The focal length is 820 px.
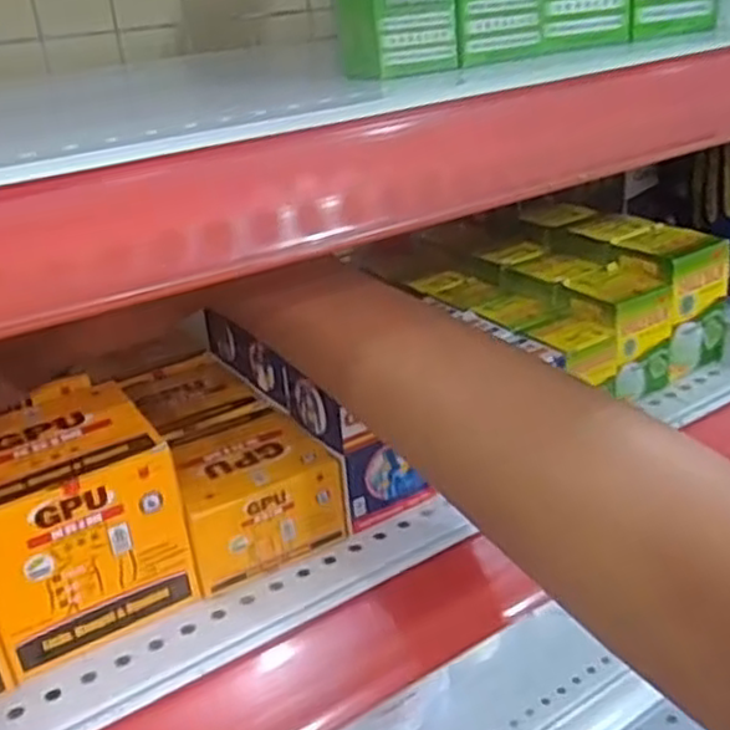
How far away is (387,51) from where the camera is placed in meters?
0.32

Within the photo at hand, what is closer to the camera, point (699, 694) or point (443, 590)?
point (699, 694)

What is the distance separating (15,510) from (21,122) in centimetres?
35.5

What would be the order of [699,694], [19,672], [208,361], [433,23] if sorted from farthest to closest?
[208,361]
[433,23]
[19,672]
[699,694]

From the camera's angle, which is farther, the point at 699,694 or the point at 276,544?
the point at 276,544

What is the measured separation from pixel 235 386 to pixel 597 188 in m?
0.28

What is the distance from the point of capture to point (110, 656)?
0.30m

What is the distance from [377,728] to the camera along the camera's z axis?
18.86 inches

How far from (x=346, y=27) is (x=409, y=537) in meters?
0.21

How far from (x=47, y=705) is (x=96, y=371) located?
0.20 meters

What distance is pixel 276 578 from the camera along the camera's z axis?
33.4cm

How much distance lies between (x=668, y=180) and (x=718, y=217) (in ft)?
0.16

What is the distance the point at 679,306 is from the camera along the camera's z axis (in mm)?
436

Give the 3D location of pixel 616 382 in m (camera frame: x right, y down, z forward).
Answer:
(0.130, 0.009, 0.424)

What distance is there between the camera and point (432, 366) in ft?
0.89

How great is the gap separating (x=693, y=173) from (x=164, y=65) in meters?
0.36

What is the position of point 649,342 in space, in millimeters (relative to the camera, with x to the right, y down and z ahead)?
(149, -12, 430)

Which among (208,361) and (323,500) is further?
(208,361)

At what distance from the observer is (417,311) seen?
28.4 centimetres

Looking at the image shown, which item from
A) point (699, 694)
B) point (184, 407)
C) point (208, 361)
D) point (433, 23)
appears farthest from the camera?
point (208, 361)

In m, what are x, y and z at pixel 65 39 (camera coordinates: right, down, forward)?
(-0.198, -0.215, 0.535)

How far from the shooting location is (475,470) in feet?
0.89

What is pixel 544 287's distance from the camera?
45.7 cm
